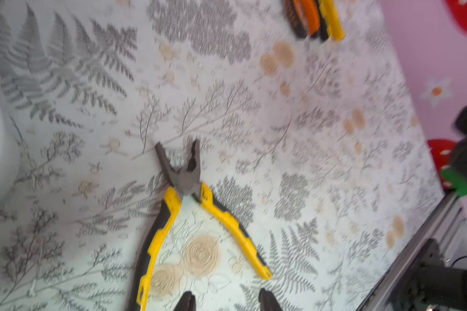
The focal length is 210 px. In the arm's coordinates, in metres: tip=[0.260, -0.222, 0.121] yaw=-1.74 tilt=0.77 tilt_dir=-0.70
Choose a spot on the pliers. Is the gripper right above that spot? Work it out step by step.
Pliers: at (185, 182)
Where the gripper would land: (182, 259)
Offset right in the image: about -0.002 m
Offset up in the image: about 0.063 m
Image right, in the arm's axes = (cos(yaw), sin(yaw)) = (cos(-1.74), sin(-1.74)) = (-0.168, -0.986)
Image up, in the arm's axes = (-sin(yaw), cos(yaw)) = (0.986, -0.168)
Move = offset right * image right + offset up * image up = -0.002 * (-0.168, -0.986) + 0.063 * (0.986, -0.168) = (0.062, -0.009) m
Goal = tip + move = (0.260, -0.222) + (0.062, -0.009) = (0.322, -0.231) m
Distance to move = sqrt(0.062^2 + (-0.009)^2) = 0.063 m
Lined up (within 0.02 m)? 0.063 >= 0.02, so no
